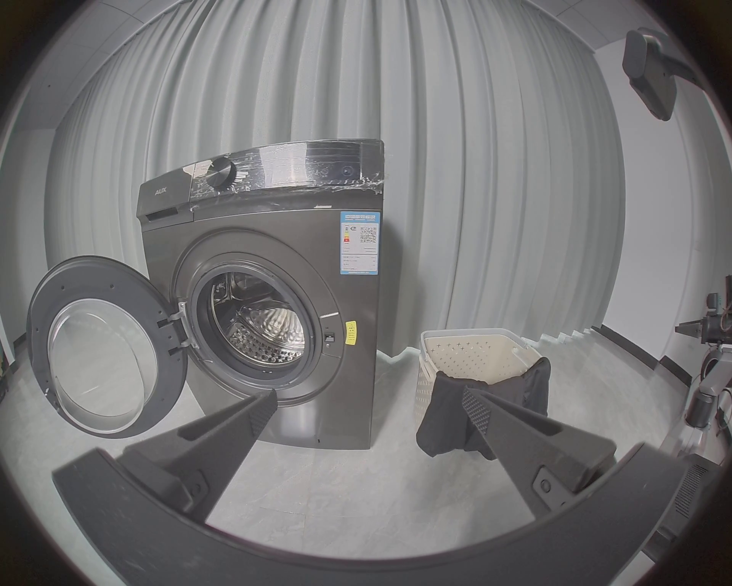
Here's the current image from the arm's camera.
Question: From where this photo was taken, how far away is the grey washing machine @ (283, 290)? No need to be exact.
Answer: ~372 millimeters

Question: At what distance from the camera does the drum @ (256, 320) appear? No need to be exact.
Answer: ~699 millimeters

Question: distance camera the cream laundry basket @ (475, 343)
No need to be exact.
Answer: ~688 millimeters

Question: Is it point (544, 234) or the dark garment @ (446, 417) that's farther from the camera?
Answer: point (544, 234)

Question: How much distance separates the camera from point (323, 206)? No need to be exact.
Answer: ~318 millimeters

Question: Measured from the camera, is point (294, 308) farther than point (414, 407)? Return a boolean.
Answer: false

